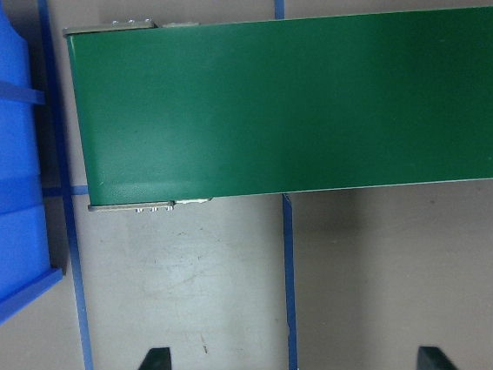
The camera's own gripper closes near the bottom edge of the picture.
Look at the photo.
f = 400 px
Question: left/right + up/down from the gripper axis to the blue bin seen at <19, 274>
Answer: left: 248 millimetres, then down: 27 millimetres

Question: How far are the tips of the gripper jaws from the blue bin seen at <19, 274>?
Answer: 333 millimetres

